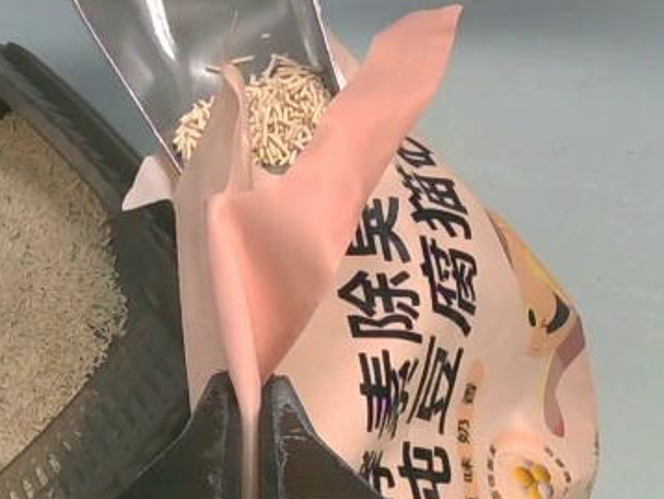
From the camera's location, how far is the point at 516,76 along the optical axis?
0.440 meters

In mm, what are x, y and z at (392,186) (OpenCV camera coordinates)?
(17, -18, 216)

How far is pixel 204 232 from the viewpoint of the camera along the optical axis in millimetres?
143

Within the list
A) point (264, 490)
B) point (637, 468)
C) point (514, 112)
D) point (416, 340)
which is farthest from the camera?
point (514, 112)

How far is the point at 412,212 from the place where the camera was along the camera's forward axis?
215 millimetres

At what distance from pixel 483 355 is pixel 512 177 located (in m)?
0.212

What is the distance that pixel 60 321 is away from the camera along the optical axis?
471 mm

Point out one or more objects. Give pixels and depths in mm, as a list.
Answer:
- pink bag (459,340): 216 mm

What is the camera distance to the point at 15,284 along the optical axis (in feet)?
1.617

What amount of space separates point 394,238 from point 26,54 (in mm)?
384

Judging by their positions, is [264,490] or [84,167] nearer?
[264,490]

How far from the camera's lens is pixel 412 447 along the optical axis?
0.662 ft

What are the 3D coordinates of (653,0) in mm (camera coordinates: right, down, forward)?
(179, -139, 431)

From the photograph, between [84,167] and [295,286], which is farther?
[84,167]

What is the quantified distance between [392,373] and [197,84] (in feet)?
0.391

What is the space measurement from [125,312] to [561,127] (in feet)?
0.943

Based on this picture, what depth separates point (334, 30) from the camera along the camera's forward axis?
490 mm

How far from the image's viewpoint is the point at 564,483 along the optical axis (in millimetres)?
252
